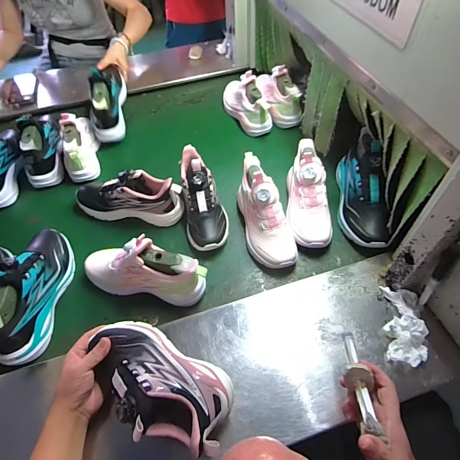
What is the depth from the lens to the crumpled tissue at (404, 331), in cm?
54.3
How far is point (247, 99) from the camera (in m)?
0.885
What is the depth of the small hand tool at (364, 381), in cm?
40.7
